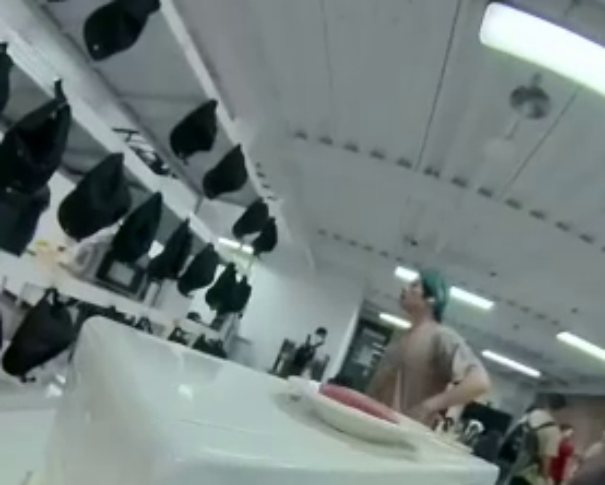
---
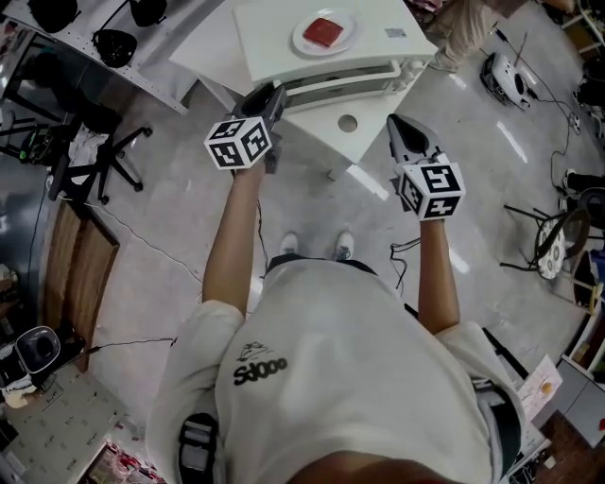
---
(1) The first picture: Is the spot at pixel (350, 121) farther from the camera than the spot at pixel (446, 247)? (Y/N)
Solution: N
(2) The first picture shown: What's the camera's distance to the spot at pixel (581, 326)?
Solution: 12.2 feet
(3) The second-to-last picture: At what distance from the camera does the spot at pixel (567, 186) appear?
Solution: 7.2 feet
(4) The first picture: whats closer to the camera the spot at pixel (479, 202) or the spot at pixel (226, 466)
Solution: The spot at pixel (226, 466)
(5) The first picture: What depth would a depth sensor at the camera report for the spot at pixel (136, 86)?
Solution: 4.6 feet
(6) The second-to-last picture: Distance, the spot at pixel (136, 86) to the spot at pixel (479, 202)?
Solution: 8.8 feet
